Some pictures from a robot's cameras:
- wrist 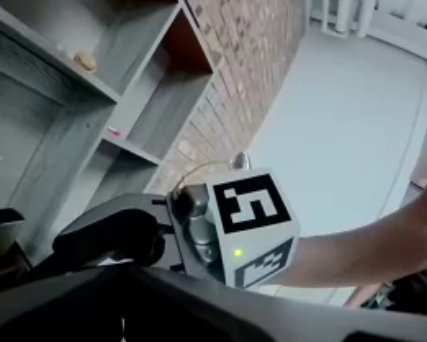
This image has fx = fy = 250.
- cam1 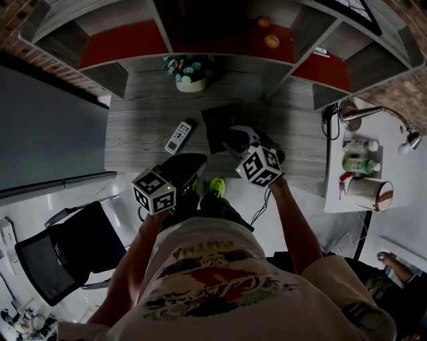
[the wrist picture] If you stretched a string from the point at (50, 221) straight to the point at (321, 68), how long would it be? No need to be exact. approx. 221 centimetres
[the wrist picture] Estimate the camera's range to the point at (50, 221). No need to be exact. approx. 36 centimetres
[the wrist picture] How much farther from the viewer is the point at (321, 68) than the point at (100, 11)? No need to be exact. approx. 161 centimetres
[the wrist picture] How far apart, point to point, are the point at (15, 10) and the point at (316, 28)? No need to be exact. approx. 240 centimetres
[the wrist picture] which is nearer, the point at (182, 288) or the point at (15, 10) the point at (182, 288)
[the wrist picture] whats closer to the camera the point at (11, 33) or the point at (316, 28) the point at (11, 33)
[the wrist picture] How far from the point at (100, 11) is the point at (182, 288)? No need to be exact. approx. 50 centimetres
